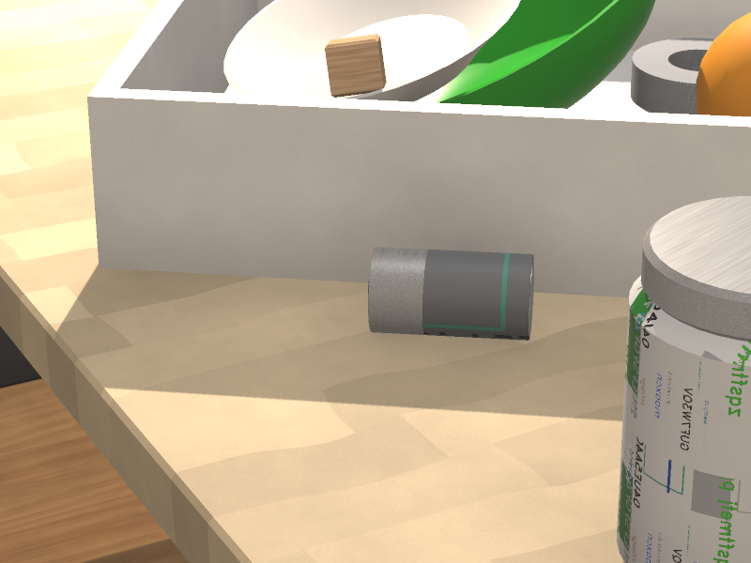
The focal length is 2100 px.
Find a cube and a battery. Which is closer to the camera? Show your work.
Cube: pixel (355, 65), depth ≈ 89.7 cm
Battery: pixel (451, 293), depth ≈ 78.7 cm
Depths: 78.7 < 89.7
Closer to the camera: battery
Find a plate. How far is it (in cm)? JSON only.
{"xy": [404, 29], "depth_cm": 98.2}
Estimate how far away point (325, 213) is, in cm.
84.0
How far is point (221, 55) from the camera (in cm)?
102.9
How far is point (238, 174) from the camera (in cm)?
83.8
